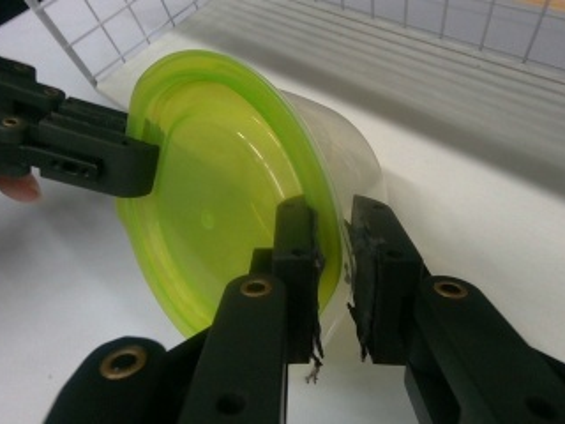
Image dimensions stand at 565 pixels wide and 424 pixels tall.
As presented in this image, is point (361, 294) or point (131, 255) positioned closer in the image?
point (361, 294)

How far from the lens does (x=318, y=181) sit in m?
0.097

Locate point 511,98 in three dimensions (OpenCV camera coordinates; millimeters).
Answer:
(121, -60, 198)

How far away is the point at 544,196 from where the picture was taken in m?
0.164

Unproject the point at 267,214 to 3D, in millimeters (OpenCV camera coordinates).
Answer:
(-5, 1, 118)

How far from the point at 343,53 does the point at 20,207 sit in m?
0.229

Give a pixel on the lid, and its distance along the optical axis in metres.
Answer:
(221, 196), 0.134 metres

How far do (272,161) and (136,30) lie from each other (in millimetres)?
291

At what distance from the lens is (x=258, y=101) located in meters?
0.103

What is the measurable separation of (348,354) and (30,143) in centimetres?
14.0

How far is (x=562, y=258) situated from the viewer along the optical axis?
149 mm

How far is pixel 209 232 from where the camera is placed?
0.145 meters

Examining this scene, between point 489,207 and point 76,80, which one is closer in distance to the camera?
point 489,207

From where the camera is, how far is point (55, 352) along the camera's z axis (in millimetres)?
188

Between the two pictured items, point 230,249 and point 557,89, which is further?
point 557,89

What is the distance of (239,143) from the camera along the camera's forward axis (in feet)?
0.390

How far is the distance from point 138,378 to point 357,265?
51 millimetres

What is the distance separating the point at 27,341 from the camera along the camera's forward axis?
19.5cm

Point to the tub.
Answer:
(343,149)
